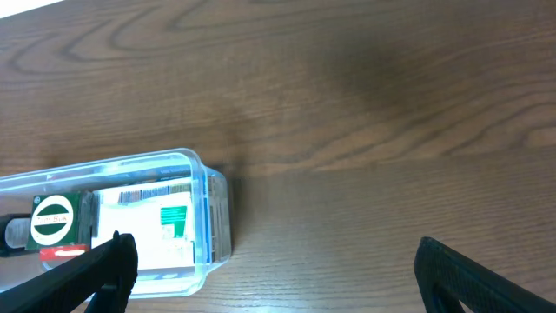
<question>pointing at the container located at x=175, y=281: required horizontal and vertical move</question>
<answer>Left by 4.0 inches / down by 6.3 inches.</answer>
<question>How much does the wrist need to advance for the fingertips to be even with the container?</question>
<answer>5.1 inches.</answer>
